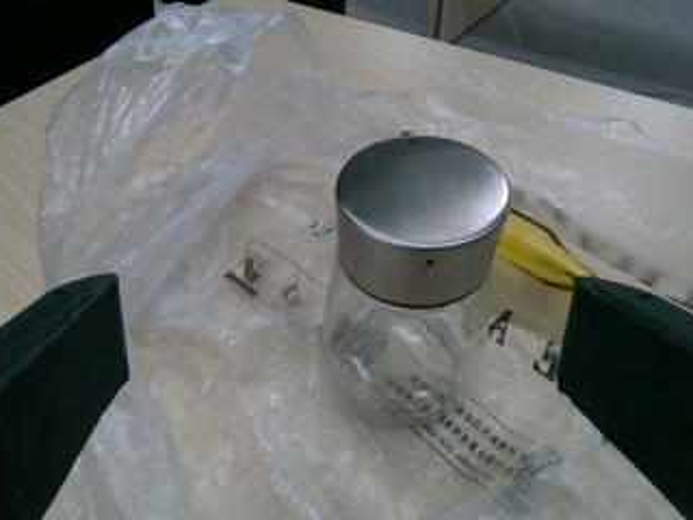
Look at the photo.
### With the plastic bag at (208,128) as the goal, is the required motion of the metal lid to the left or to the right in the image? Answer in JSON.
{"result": "left"}

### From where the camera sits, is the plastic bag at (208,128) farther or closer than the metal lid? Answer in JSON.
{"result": "farther"}

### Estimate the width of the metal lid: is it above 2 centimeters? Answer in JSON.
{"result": true}

